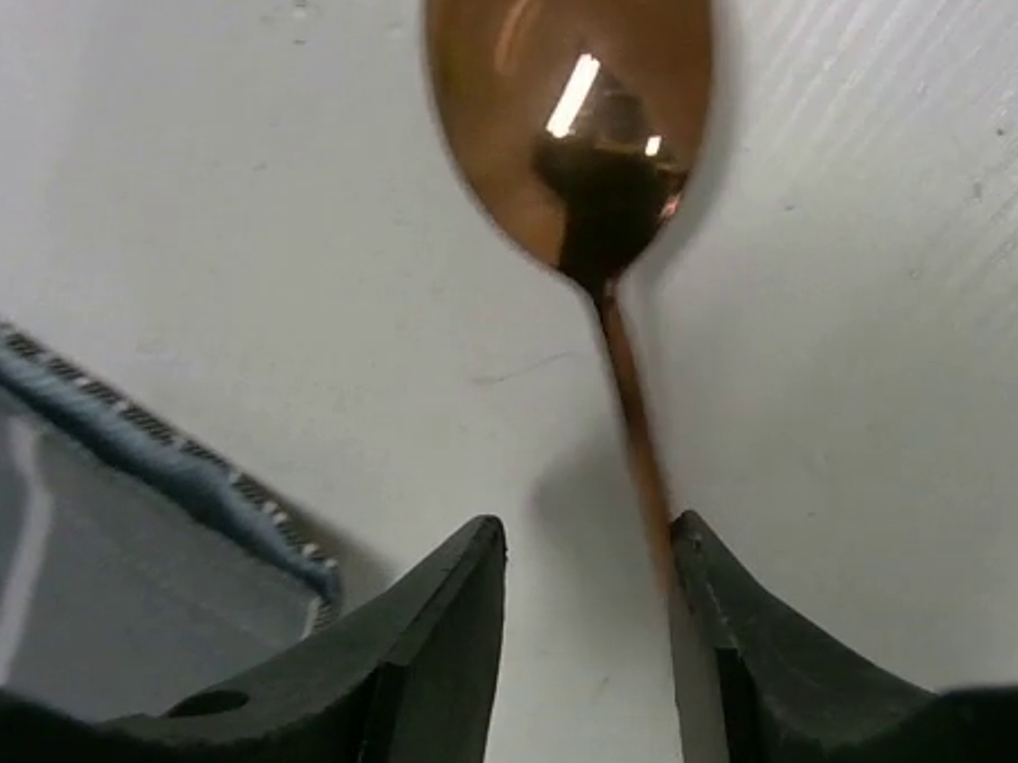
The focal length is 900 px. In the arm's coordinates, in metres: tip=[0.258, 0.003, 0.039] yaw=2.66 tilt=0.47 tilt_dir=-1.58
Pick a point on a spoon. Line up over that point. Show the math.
Spoon: at (572, 75)
Spot straight below the gripper: (606, 487)
Offset right in the image ≈ -0.001 m
Offset up in the image ≈ 0.072 m
Image right, in the arm's axes = (cos(yaw), sin(yaw)) = (cos(2.66), sin(2.66)) = (-0.886, 0.463)
Image up, in the arm's axes = (-sin(yaw), cos(yaw)) = (-0.463, -0.886)
Move = offset right × image right + offset up × image up = -0.001 × (-0.886, 0.463) + 0.072 × (-0.463, -0.886) = (-0.032, -0.064) m
Goal = tip + move = (0.258, 0.003) + (-0.032, -0.064) = (0.226, -0.061) m
Distance to move = √((-0.032)² + (-0.064)²) = 0.072 m
Already lined up (within 0.02 m)? 0.072 ≥ 0.02, so no
